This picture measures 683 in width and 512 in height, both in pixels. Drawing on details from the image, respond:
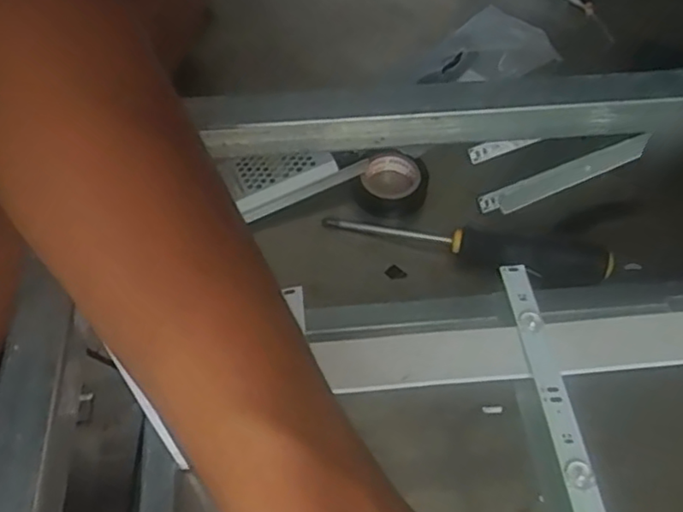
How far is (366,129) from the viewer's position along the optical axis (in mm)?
271

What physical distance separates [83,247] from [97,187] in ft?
0.057

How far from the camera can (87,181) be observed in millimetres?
178

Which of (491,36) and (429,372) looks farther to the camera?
(491,36)

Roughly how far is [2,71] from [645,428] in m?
0.357

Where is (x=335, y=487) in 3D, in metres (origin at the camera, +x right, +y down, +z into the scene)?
(-0.001, 0.059, 0.163)

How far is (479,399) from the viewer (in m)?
0.411

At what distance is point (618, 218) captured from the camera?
1.610ft

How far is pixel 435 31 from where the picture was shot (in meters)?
0.652

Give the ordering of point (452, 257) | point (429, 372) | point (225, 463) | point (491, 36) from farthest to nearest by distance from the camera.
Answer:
point (491, 36), point (452, 257), point (429, 372), point (225, 463)

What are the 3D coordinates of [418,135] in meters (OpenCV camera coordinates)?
(0.033, -0.052, 0.279)

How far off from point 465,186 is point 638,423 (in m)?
0.206

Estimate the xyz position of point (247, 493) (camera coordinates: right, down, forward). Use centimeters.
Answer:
(-2.3, 5.8, 15.8)

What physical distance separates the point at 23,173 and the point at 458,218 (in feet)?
1.188

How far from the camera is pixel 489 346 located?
31.6 centimetres

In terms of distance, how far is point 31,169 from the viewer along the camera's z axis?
184 millimetres

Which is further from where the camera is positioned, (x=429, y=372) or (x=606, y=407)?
(x=606, y=407)

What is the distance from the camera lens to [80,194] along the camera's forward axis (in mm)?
178

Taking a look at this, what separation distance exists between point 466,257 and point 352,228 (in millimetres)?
88

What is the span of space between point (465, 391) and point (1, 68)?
12.74 inches

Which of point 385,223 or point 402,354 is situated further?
point 385,223

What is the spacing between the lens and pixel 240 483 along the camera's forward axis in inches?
6.26

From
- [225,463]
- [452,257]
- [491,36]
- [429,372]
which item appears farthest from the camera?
[491,36]
